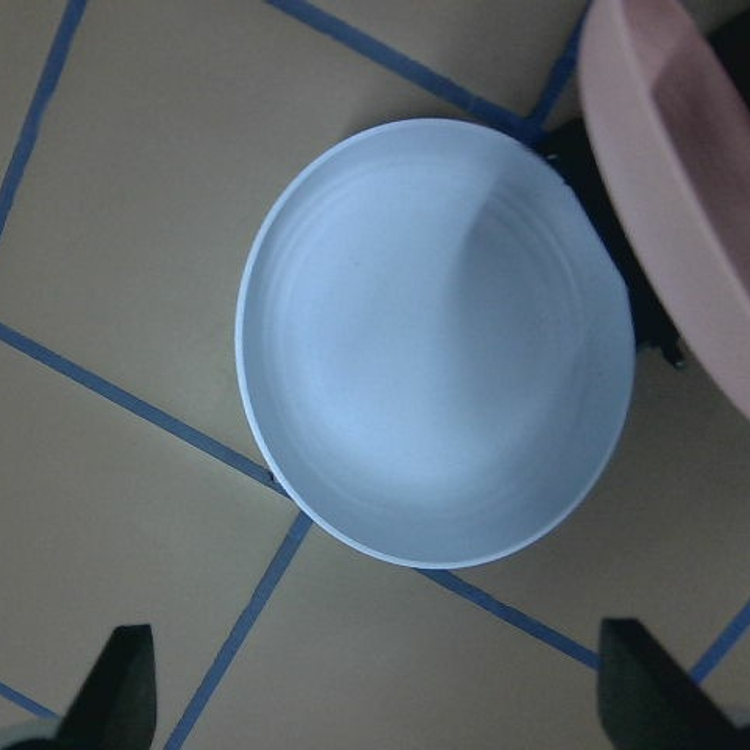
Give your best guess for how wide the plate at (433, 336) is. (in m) Somewhere near 0.183 metres.
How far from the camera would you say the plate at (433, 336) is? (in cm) The plate at (433, 336) sits about 37.1 centimetres away.
